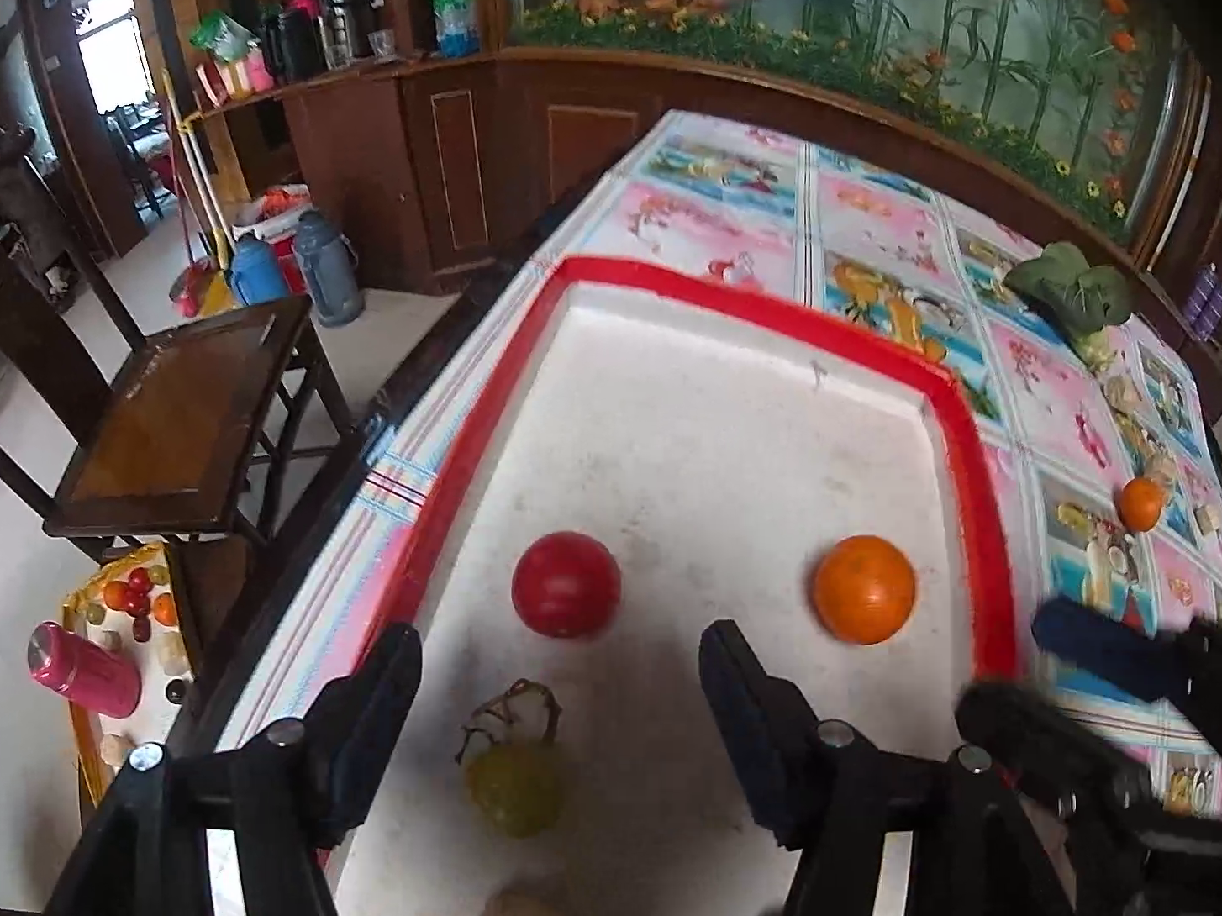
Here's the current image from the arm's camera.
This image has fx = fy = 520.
Now determine: the red round fruit at pixel (x=566, y=583) or the wooden chair at pixel (x=172, y=419), which is farther from the camera?
A. the red round fruit B. the wooden chair
=> B
What's the grasp width for the red round fruit at pixel (x=566, y=583)?
A. 1.2 inches B. 2.3 inches
=> A
